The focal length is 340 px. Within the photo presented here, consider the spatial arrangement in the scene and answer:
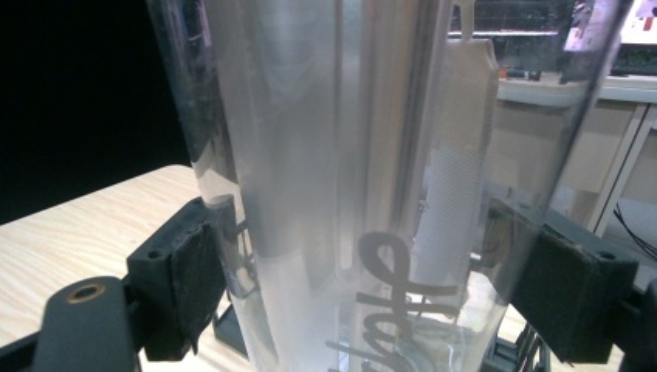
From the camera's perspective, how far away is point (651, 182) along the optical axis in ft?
4.055

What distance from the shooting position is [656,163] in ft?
3.976

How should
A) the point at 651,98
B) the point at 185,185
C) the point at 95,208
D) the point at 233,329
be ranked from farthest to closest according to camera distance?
the point at 651,98
the point at 185,185
the point at 95,208
the point at 233,329

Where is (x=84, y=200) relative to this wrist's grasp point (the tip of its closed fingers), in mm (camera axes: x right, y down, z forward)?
(-388, 17, 408)

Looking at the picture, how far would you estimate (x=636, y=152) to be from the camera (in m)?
1.208

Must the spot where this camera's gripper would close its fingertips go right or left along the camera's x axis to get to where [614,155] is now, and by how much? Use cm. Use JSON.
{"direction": "right", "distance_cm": 106.1}

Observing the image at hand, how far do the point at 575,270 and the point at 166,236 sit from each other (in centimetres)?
8.4

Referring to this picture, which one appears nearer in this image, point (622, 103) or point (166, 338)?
point (166, 338)

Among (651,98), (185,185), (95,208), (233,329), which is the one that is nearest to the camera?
(233,329)

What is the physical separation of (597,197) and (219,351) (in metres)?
1.566

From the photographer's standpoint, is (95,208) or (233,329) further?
(95,208)

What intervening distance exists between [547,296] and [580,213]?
1803 millimetres

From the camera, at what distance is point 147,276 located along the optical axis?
6.4 centimetres

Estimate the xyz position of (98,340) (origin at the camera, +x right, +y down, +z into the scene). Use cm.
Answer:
(-3.4, 2.3, 4.9)

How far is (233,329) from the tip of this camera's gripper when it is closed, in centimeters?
22.9

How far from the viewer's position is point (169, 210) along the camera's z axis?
1.632 feet

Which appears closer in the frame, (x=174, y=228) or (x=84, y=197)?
(x=174, y=228)

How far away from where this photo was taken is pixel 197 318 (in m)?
0.075

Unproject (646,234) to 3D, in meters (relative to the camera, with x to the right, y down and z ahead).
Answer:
(1.561, 0.240, 1.639)

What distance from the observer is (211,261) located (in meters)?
0.080

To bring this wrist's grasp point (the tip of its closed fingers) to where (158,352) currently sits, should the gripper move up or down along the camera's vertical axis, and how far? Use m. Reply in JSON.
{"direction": "down", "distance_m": 0.028}

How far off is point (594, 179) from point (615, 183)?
2.65 inches

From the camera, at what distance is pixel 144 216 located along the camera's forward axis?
1.581ft

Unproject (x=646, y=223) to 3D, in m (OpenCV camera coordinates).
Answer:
(1.640, 0.197, 1.721)

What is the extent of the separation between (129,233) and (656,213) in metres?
2.458

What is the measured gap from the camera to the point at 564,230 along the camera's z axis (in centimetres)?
7.4
